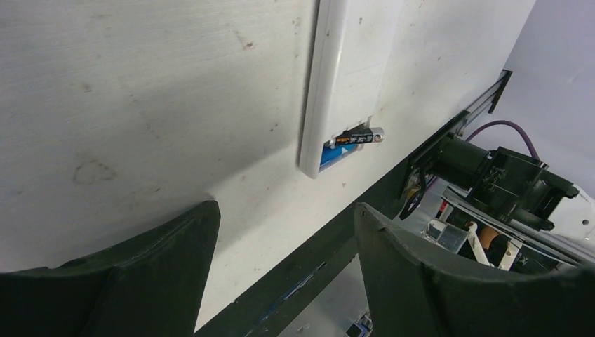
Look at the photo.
distance camera the spot at (352, 128)
Around 7.6 in.

what depth is the spot at (351, 261) at
Around 15.8 in.

How far do you reckon the spot at (88, 92) is from the spot at (352, 128)?
Around 5.6 in.

Depth to the spot at (87, 279), please.
Around 2.3 in.

Between the spot at (351, 261) and the spot at (87, 279), how far is it?
Around 14.8 in.

Give me the depth of the spot at (299, 74).
Around 6.0 in.

Say how far the spot at (414, 64) is from the spot at (259, 60).
Around 6.7 in.

